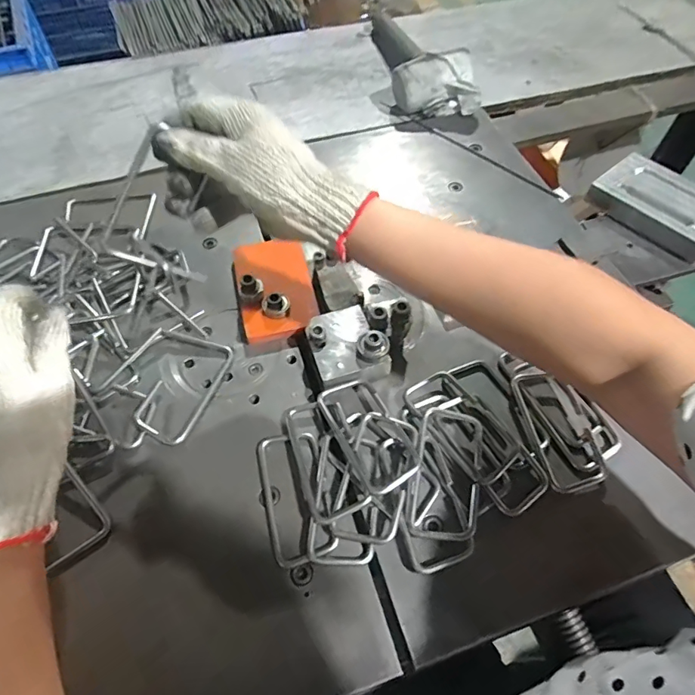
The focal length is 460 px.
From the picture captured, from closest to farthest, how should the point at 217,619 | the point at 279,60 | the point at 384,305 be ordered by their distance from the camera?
the point at 217,619
the point at 384,305
the point at 279,60

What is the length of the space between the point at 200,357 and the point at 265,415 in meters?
0.092

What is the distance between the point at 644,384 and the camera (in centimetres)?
28.7

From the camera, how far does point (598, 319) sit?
29.0cm

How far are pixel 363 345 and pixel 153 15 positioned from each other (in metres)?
1.635

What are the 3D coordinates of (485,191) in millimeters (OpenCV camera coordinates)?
(170, -192, 571)

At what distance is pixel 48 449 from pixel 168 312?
220 mm

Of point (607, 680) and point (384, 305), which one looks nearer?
point (607, 680)

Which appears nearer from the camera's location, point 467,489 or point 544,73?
point 467,489

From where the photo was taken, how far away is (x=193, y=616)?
0.336 m

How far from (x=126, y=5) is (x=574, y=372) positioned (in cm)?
185.7

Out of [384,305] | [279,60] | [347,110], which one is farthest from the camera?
[279,60]

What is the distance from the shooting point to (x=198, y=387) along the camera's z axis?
43.5 centimetres

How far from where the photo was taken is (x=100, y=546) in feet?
1.167

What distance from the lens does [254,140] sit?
0.307 metres

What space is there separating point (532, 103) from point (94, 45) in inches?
80.81

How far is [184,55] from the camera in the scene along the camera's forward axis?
76.1 centimetres

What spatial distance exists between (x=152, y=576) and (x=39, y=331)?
0.646 ft

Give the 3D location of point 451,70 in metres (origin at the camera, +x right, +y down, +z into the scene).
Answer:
(0.143, -0.382, 0.639)

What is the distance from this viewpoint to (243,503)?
377 millimetres

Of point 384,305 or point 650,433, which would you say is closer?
point 650,433

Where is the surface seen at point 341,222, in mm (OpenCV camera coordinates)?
(-4, -84, 313)

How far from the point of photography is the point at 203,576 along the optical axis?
350 millimetres
